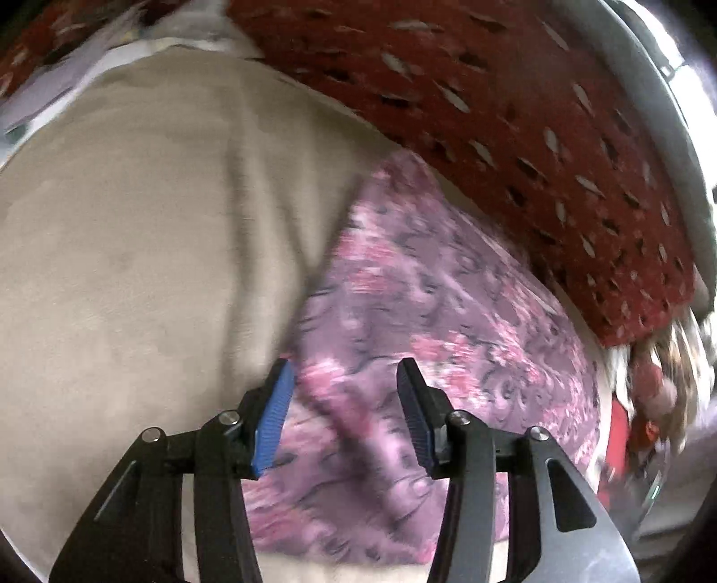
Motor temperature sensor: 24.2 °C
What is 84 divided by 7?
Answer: It's 12
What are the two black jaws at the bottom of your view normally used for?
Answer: They are normally used for gripping and holding objects.
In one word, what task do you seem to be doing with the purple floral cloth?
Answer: Folding
In this picture, how far from the camera is the spot seen at 515,117? No need to be exact.
Answer: 25 cm
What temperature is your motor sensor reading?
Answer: 24.2 °C
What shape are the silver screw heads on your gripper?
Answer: The screw heads are round.
